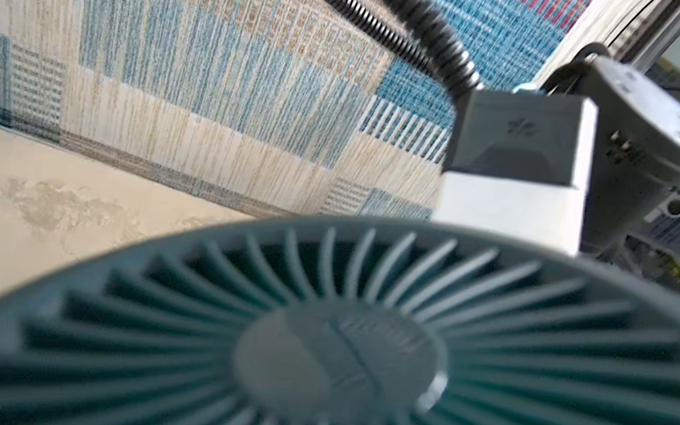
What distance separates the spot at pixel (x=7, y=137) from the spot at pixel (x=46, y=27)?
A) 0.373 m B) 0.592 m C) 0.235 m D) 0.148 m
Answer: D)
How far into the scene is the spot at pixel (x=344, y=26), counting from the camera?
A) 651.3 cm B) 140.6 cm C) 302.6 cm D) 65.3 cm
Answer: D)
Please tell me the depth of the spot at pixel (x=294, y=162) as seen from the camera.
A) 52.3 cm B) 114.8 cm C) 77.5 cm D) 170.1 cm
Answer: C)
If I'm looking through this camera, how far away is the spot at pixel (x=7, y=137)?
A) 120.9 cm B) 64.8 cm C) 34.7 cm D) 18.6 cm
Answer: B)
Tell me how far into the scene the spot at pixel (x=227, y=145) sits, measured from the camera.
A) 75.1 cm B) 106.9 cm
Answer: A)
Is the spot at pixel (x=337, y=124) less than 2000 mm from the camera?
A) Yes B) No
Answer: A)
